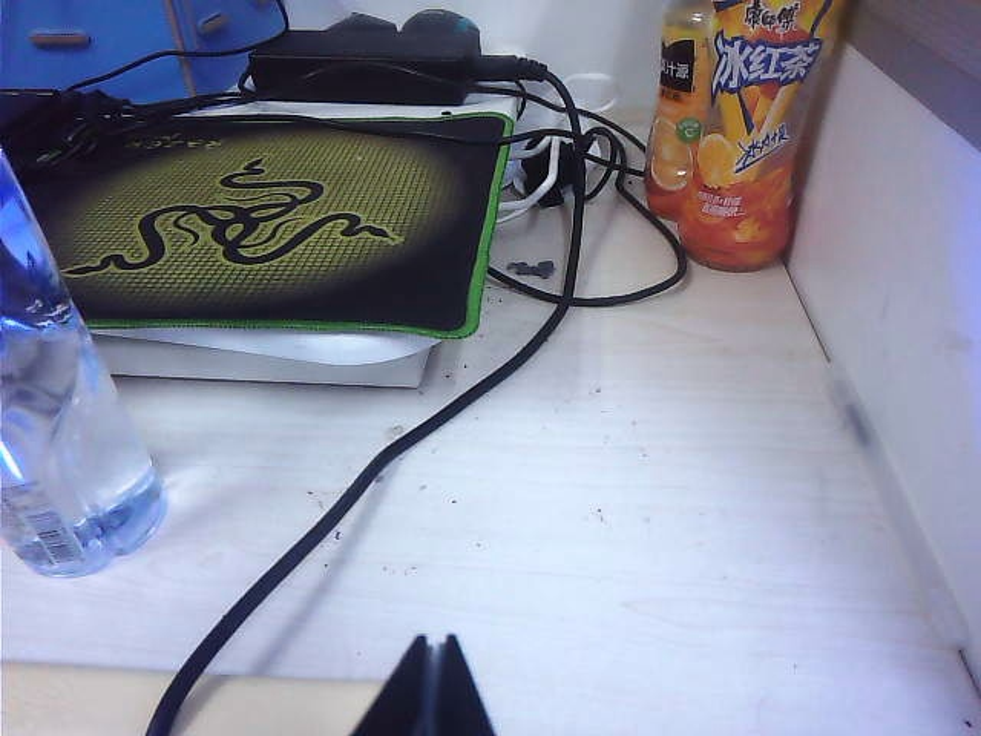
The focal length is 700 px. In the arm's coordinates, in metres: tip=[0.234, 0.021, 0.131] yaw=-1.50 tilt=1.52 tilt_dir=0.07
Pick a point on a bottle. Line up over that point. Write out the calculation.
Bottle: at (80, 499)
Going straight down, the gripper lands: below the image
Offset right in the image ≈ -0.141 m
Offset up in the image ≈ 0.114 m
Image right, in the arm's axes = (cos(yaw), sin(yaw)) = (cos(-1.50), sin(-1.50)) = (0.071, -0.997)
Image up, in the arm's axes = (-sin(yaw), cos(yaw)) = (0.997, 0.071)
Move = offset right × image right + offset up × image up = -0.141 × (0.071, -0.997) + 0.114 × (0.997, 0.071) = (0.104, 0.149) m
New position = tip + move = (0.234, 0.021) + (0.104, 0.149) = (0.338, 0.170) m
Distance to move = √(0.104² + 0.149²) = 0.182 m
Already lined up (within 0.02 m)? 0.182 ≥ 0.02, so no
